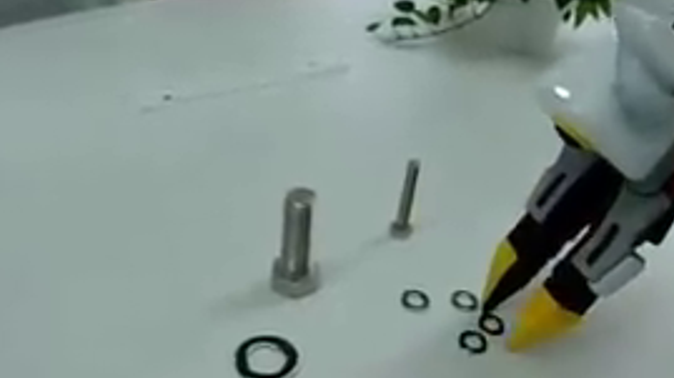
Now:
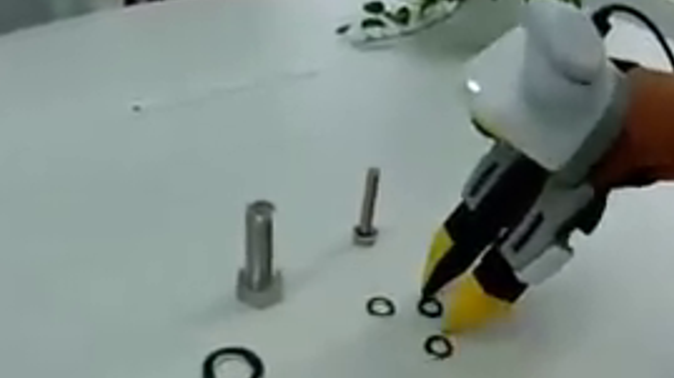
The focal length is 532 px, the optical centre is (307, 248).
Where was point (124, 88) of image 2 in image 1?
[153, 77]
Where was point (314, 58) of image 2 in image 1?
[344, 55]
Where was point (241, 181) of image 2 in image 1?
[275, 173]
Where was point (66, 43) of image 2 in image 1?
[94, 32]
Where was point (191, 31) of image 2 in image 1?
[218, 24]
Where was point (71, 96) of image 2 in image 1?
[99, 83]
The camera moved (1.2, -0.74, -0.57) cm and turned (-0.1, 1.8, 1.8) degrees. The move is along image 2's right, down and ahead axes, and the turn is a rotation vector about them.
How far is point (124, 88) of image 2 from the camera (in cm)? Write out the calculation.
Match in image 1: (153, 77)
Lens distortion: too large to triangulate
Depth by eye ~ 64.0 cm
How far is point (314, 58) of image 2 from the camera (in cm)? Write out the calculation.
Match in image 1: (344, 55)
Lens distortion: too large to triangulate
Depth by eye ~ 76.0 cm
